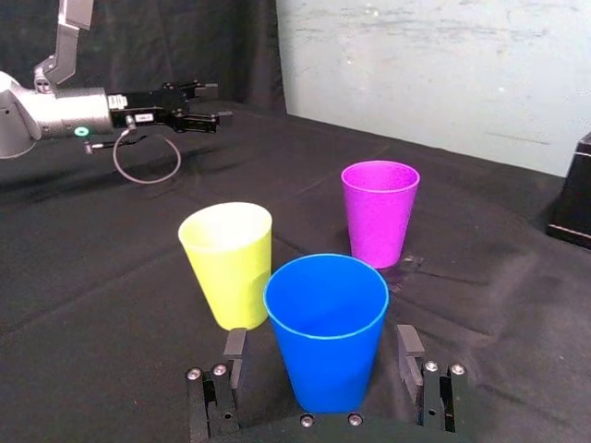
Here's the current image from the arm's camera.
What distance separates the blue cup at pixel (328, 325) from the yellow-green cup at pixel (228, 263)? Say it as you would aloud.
Seven centimetres
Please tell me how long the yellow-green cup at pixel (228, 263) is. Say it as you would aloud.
Ten centimetres
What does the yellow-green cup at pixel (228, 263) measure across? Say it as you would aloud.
Five centimetres
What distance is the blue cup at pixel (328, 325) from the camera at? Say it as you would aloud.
Twenty-three centimetres
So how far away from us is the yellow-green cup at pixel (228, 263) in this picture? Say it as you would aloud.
Twenty-three centimetres
